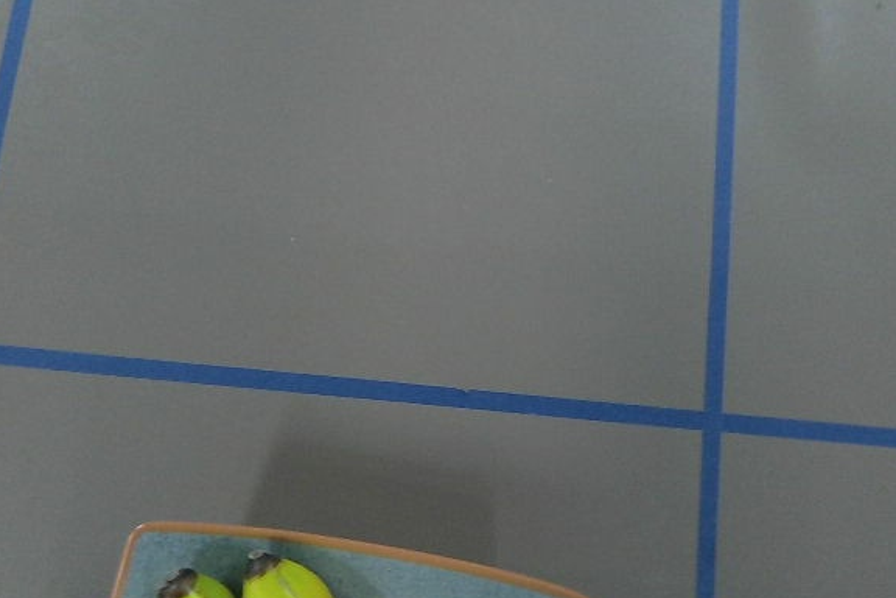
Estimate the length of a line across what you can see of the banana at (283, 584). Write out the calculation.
True size: about 3.5 cm
Opposite edges: (243, 584), (325, 584)
Size in pixels = 325 - 243 = 82 px
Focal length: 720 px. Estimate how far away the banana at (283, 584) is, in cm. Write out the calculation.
Depth = focal length * true size / size in pixels = 720 * 3.5 / 82 = 30.7 cm
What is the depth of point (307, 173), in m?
0.400
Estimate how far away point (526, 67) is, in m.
0.415
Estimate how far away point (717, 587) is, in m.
0.377
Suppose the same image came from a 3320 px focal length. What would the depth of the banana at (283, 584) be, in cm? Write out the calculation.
Depth = focal length * true size / size in pixels = 3320 * 3.5 / 82 = 141.7 cm
